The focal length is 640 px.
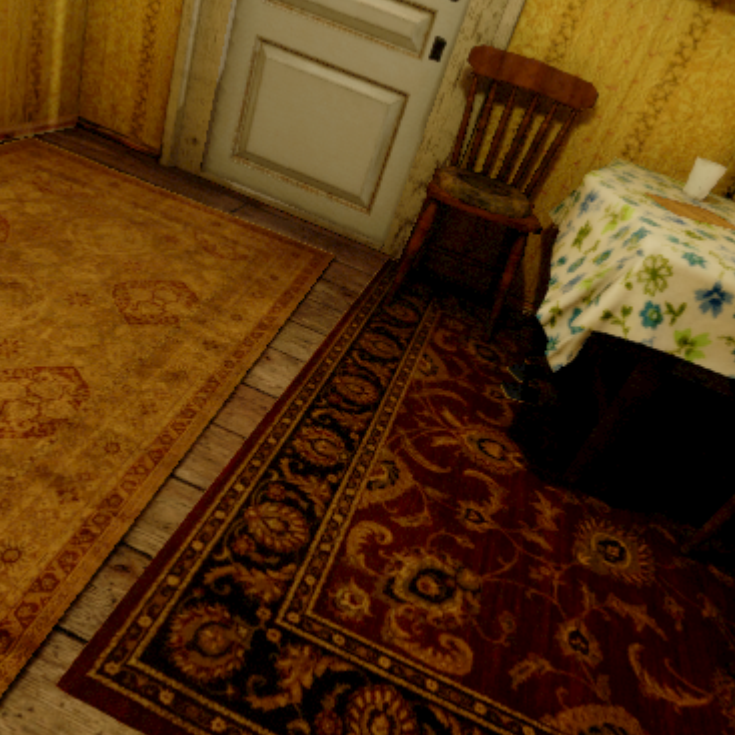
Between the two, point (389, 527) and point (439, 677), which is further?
point (389, 527)

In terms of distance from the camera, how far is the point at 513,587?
1722mm

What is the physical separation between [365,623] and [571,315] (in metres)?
0.99

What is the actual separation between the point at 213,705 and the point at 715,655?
1326 mm

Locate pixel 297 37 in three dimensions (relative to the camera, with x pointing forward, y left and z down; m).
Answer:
(3.03, 0.34, -1.61)

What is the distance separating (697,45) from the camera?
259 centimetres

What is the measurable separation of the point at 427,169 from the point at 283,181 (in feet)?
2.62

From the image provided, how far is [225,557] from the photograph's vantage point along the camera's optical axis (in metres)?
1.51

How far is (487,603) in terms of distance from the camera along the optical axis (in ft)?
5.42

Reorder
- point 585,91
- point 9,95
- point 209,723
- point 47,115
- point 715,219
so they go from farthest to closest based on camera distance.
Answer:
point 47,115 → point 9,95 → point 585,91 → point 715,219 → point 209,723

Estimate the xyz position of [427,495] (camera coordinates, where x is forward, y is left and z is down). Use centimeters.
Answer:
(191, -18, 37)

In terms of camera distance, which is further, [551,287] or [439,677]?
[551,287]

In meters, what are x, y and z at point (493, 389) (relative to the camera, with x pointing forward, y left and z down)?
(2.54, -0.50, 0.08)

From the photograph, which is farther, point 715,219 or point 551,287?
point 715,219

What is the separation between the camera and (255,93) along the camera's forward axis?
3.21 meters

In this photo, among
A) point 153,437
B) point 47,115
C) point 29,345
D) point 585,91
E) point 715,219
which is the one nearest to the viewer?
point 153,437

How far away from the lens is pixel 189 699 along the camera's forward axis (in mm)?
1233

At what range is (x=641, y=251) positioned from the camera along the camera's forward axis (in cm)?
168

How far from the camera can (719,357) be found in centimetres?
171

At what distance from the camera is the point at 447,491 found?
76.9 inches

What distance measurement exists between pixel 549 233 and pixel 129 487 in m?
2.31

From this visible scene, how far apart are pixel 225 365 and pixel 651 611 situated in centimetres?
145

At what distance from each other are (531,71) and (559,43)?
21 centimetres
